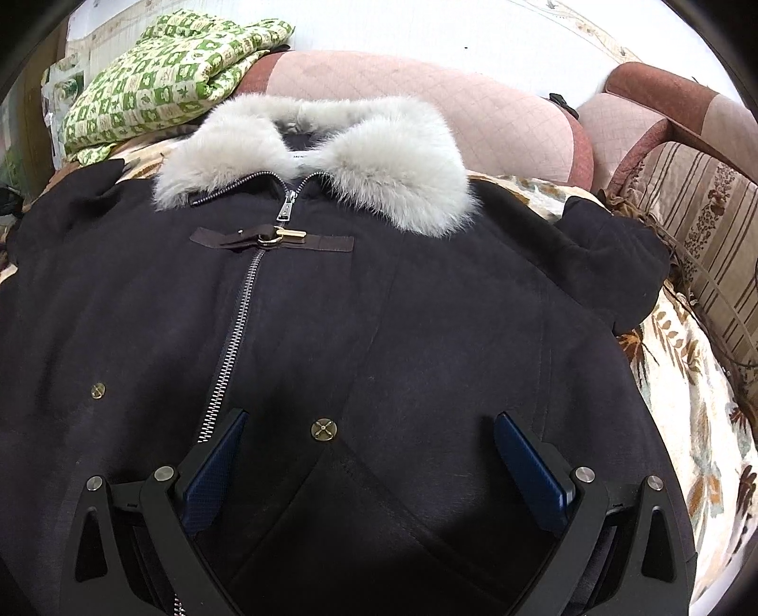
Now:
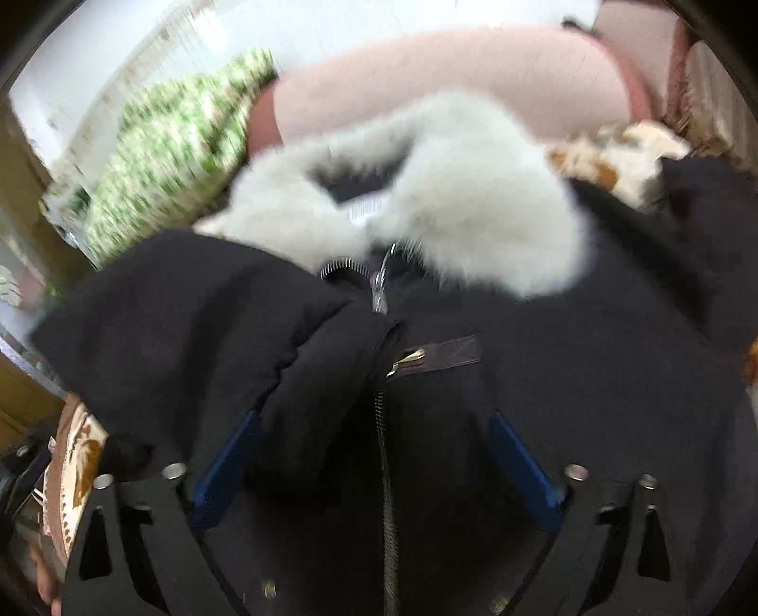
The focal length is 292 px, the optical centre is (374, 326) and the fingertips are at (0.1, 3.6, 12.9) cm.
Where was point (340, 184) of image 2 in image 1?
[295, 135]
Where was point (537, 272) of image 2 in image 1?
[419, 215]
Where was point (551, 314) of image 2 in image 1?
[422, 242]
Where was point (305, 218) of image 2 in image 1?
[258, 138]
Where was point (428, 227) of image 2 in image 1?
[345, 163]
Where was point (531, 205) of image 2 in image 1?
[431, 172]
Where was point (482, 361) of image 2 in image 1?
[352, 252]
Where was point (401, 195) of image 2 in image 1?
[336, 142]
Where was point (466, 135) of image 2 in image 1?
[404, 123]
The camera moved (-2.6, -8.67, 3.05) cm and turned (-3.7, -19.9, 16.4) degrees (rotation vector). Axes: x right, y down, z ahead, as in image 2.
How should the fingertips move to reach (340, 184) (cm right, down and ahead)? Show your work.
Match in image 1: (295, 135)
Lens distortion: too large to triangulate
Depth ≈ 28.1 cm
Right of the camera ≈ -3.6 cm
Down from the camera ≈ -15.0 cm
From the fingertips = (right, down, depth) - fingertips = (-3.6, -15.0, 28.1) - (0.1, 3.6, 12.9) = (-3.7, -18.6, 15.2) cm
Would closing now pinch that exact spot? no
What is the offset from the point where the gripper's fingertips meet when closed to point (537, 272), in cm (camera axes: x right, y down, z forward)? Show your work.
Match in image 1: (419, 215)
Lens distortion: large, but it has little effect on this depth
With the camera's turn undone = (419, 215) rotated by (3.7, 19.9, -16.4) degrees = (492, 155)
Shift in y = 155 - 272 = -117 px
Pixels from centre = 155 - 326 = -171 px
Depth = (focal length * move down - pixels from centre * move ahead) / shift = (292 * (-8.67) - (-171) * 3.05) / (-117) = (-2531.64 - (-521.55)) / (-117) = -2010.09 / (-117) = 17.2 cm
Right of the camera ≈ 11.0 cm
Down from the camera ≈ -3.6 cm
From the fingertips = (right, down, depth) - fingertips = (11.0, -3.6, 17.2) - (0.1, 3.6, 12.9) = (10.9, -7.2, 4.3) cm
Would closing now pinch that exact spot? no
